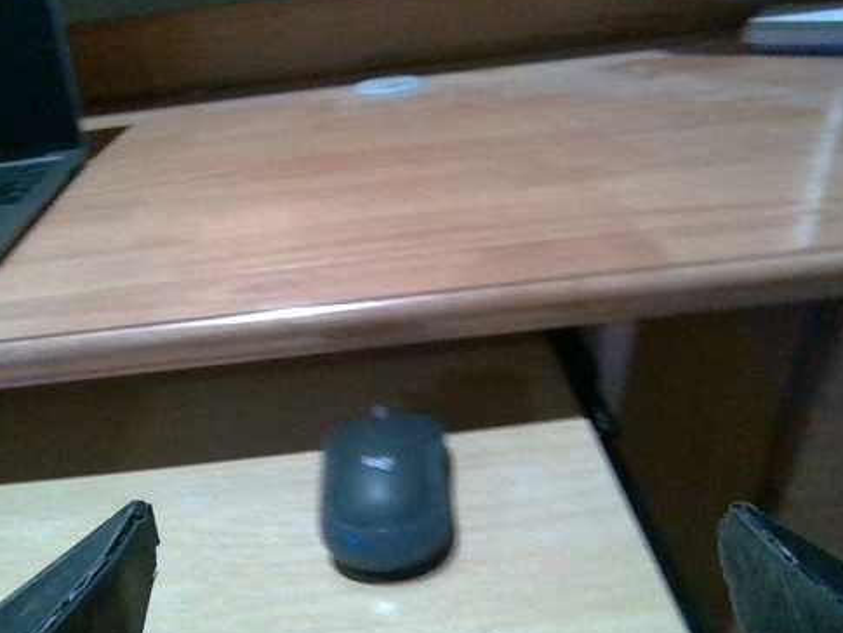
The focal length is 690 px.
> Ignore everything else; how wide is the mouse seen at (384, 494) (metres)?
0.054 m
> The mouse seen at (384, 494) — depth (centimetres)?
27.3 cm
